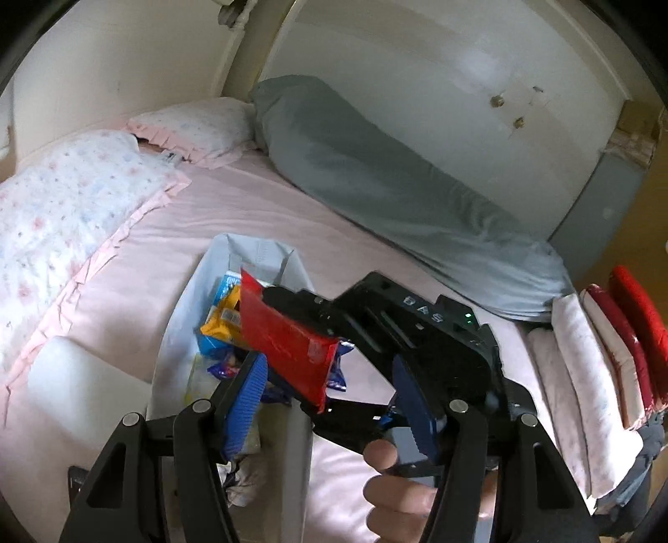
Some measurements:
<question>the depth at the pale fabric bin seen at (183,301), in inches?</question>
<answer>8.8in</answer>
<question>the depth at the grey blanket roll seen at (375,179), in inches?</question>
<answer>24.7in</answer>
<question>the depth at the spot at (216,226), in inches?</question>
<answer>17.3in</answer>
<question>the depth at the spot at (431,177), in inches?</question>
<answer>29.1in</answer>
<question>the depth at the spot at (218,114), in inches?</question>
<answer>25.9in</answer>
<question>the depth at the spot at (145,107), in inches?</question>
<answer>20.6in</answer>
